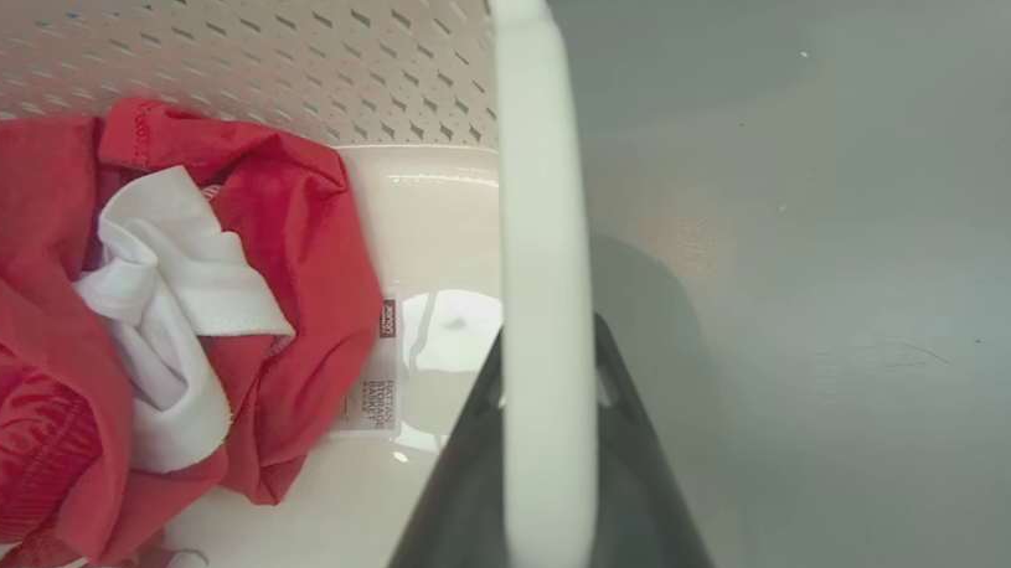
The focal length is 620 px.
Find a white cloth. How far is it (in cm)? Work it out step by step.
Pixel: (173, 289)
Opposite edges: (143, 177), (224, 436)
Apparent span = sqrt((224 - 143)^2 + (436 - 177)^2) = 271 px
Actual span: about 8.4 cm
Depth = focal length * actual span / apparent span = 620 * 8.4 / 271 = 19.2 cm
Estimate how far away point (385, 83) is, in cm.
20.4
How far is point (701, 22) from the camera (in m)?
0.220
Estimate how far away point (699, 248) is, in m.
0.216
